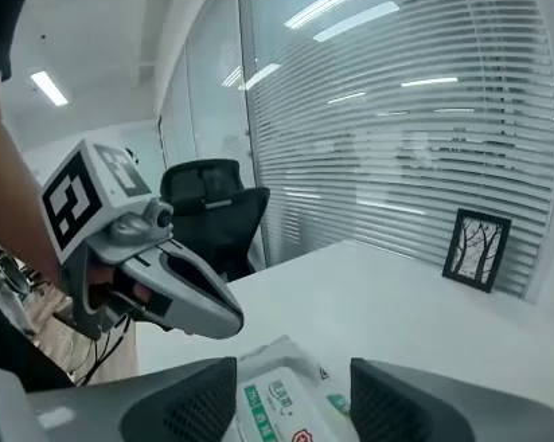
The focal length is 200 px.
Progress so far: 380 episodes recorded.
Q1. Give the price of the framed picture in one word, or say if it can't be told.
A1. Unknown

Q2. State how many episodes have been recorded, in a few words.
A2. 380 episodes

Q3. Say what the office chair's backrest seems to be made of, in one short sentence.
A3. It seems to be made of dark mesh on a plastic frame.

Q4. How far is the spot near (288, 431) from where the picture was taken, in centimeters?
A4. 12 cm.

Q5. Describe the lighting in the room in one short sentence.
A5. The room is brightly lit by white ceiling lights, with reflections on the glass.

